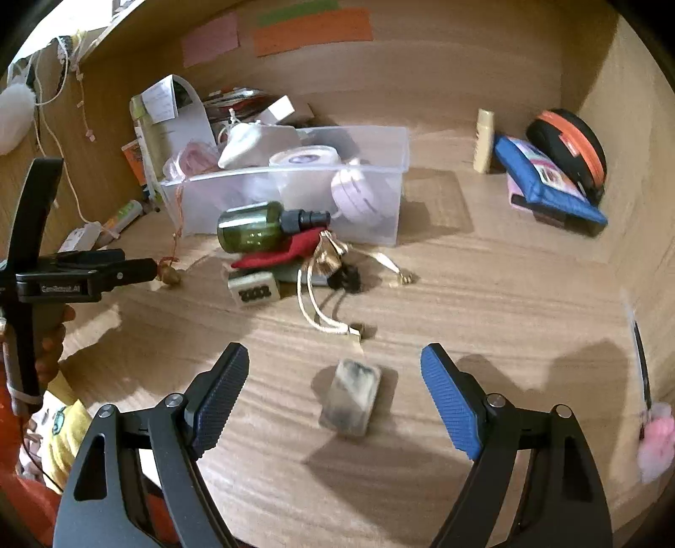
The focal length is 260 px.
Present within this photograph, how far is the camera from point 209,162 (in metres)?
0.256

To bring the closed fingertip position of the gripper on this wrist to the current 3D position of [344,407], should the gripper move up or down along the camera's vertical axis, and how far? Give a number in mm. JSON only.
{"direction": "down", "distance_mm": 26}

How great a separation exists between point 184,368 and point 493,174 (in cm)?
45.6

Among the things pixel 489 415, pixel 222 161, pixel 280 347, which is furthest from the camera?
pixel 222 161

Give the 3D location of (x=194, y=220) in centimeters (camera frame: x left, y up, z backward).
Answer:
(15.8, 6.7, -26.0)

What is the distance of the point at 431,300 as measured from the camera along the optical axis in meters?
0.173

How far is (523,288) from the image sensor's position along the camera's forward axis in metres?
0.168

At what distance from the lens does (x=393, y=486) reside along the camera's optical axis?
9.2 centimetres

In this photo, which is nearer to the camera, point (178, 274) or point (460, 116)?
point (178, 274)

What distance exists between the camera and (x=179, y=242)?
276mm

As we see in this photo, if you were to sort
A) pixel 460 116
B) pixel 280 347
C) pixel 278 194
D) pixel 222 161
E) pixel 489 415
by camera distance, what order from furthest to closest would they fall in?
pixel 460 116, pixel 222 161, pixel 278 194, pixel 280 347, pixel 489 415

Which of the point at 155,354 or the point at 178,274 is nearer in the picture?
the point at 155,354

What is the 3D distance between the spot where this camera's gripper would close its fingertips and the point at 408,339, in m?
0.050

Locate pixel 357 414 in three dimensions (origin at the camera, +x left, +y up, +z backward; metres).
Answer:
(-0.011, -0.064, -0.113)

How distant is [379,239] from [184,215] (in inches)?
8.53

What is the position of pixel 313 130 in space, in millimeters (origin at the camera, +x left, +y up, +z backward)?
(26, 196, -300)

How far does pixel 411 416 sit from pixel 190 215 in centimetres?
28.2

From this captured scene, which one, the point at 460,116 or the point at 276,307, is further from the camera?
the point at 460,116

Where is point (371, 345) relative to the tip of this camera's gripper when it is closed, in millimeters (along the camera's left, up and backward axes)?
(-21, -3, -24)

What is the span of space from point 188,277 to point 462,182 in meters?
0.355

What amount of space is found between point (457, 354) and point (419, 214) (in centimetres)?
16.3

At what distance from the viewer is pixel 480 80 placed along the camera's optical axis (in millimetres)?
261

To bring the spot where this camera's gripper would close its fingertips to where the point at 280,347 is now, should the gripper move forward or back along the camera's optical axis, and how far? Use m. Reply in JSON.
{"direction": "forward", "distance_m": 0.030}

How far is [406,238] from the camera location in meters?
0.229

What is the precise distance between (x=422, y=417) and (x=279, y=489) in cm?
8.1

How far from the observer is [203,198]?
0.232m

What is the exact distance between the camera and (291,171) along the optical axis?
191mm
